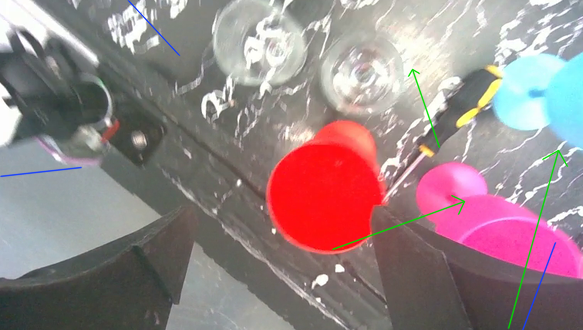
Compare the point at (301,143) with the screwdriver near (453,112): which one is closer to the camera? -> the screwdriver near (453,112)
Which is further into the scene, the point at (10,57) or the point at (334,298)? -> the point at (334,298)
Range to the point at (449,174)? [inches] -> 14.6 inches
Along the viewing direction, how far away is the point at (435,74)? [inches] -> 13.9 inches
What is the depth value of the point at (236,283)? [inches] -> 18.3 inches
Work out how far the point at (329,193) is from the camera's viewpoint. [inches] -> 9.2 inches
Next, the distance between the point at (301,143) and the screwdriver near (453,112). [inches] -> 6.5 inches
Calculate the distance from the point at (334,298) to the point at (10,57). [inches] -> 17.5 inches
